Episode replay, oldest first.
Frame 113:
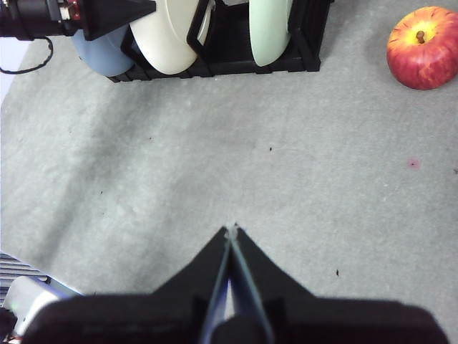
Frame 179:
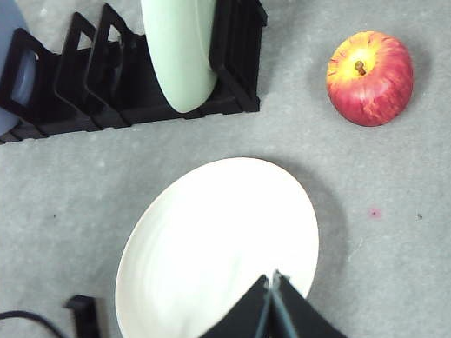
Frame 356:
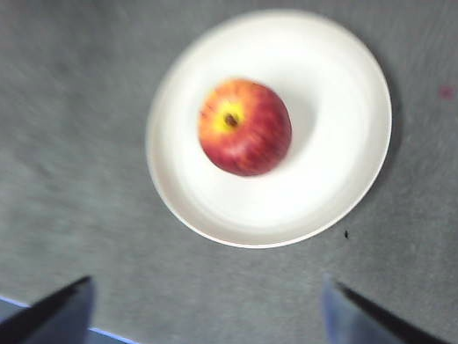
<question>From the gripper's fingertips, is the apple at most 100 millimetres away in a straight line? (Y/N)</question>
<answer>N</answer>
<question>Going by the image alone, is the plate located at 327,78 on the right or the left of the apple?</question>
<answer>right</answer>
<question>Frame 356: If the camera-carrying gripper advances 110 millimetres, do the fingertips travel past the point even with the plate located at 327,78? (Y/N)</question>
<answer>N</answer>
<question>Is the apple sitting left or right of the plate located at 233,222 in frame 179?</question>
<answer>right</answer>
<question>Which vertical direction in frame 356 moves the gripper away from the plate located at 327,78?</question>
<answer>down</answer>
